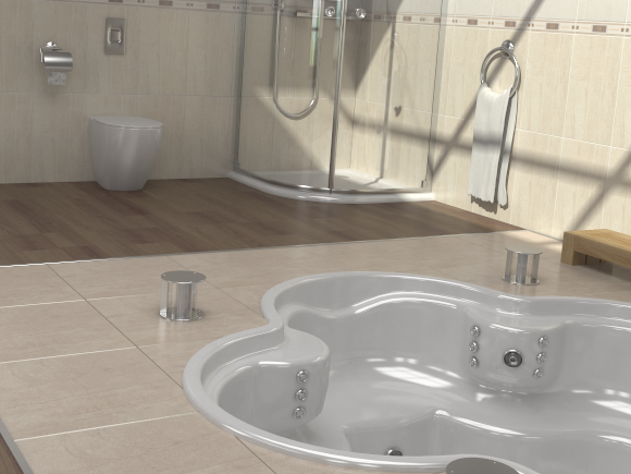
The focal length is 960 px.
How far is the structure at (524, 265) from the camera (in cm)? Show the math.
Edge pixels: (524, 247), (519, 284)
Physical size ≈ 15.2 cm
Size in pixels = √((524 - 519)² + (284 - 247)²) = 37 px
Depth = focal length · physical size / size in pixels = 960 · 15.2 / 37 = 394.4 cm
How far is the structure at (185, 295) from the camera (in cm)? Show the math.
Edge pixels: (182, 270), (182, 320)
Physical size ≈ 16.7 cm
Size in pixels = 320 - 270 = 50 px
Depth = focal length · physical size / size in pixels = 960 · 16.7 / 50 = 320.6 cm
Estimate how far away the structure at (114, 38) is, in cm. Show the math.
Edge pixels: (115, 17), (114, 54)
Physical size ≈ 20.8 cm
Size in pixels = √((115 - 114)² + (54 - 17)²) = 37 px
Depth = focal length · physical size / size in pixels = 960 · 20.8 / 37 = 539.7 cm
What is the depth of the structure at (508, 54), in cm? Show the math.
Edge pixels: (509, 39), (509, 99)
Physical size ≈ 31.2 cm
Size in pixels = 99 - 39 = 60 px
Depth = focal length · physical size / size in pixels = 960 · 31.2 / 60 = 499.2 cm
